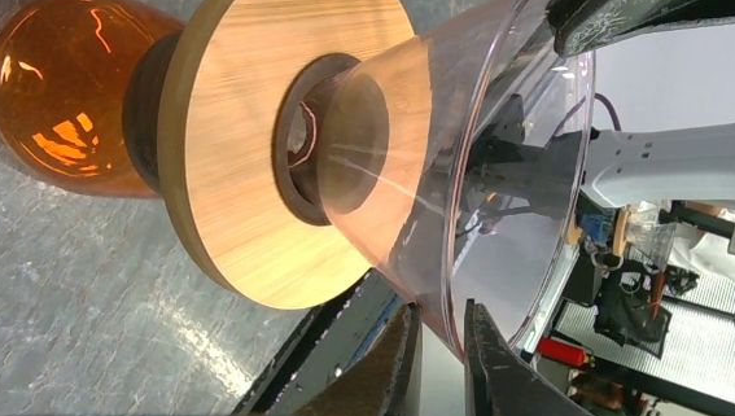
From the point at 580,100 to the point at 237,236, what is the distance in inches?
4.81

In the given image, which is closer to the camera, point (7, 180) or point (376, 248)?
point (376, 248)

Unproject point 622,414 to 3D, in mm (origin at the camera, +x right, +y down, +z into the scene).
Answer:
(1902, 1541, 3879)

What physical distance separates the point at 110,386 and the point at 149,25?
189mm

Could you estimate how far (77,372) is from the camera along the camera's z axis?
301 mm

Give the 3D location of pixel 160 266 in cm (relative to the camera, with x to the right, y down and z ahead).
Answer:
(-11.3, 3.3, 32.6)

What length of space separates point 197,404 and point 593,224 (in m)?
0.783

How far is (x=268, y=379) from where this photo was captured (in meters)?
0.425

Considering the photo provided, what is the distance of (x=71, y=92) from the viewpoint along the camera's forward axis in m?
0.267

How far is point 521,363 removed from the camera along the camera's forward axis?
93 millimetres

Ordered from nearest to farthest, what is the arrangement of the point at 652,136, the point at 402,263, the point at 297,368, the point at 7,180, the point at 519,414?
1. the point at 519,414
2. the point at 402,263
3. the point at 7,180
4. the point at 297,368
5. the point at 652,136

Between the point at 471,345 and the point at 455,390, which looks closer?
the point at 471,345

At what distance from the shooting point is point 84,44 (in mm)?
270

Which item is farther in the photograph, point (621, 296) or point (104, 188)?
point (621, 296)

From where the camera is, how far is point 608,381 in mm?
3964

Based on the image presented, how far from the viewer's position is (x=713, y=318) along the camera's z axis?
3.754 metres

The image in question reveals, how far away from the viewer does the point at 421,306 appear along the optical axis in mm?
135

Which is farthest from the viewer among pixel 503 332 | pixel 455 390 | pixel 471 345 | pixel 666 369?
pixel 666 369

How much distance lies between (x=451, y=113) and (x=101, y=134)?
20.8 centimetres

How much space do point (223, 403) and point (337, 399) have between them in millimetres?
340

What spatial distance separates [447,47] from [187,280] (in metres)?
0.254

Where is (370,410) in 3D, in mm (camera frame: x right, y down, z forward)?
(0, 28, 76)

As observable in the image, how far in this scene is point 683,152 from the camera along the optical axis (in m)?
0.443
